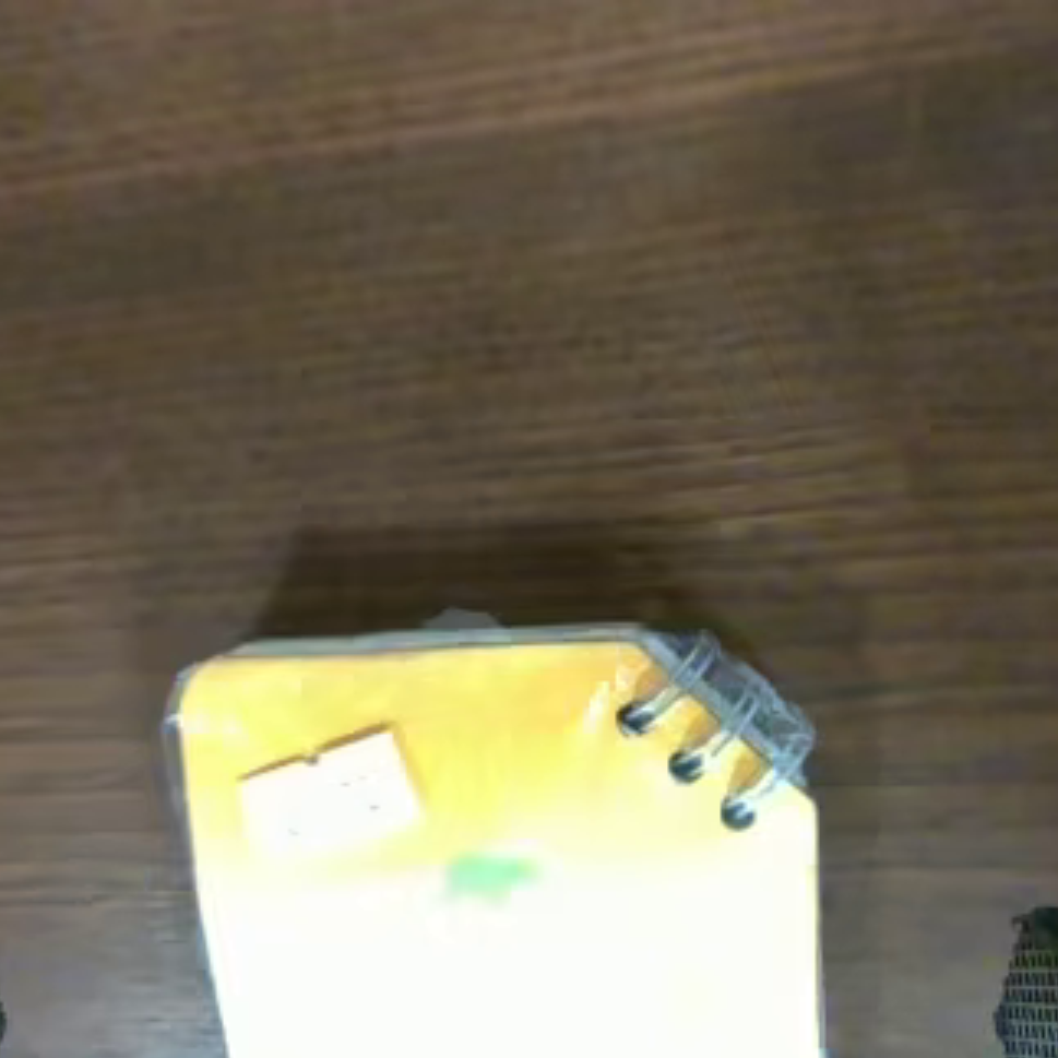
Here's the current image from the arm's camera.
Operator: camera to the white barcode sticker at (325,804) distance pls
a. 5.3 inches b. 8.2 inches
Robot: a
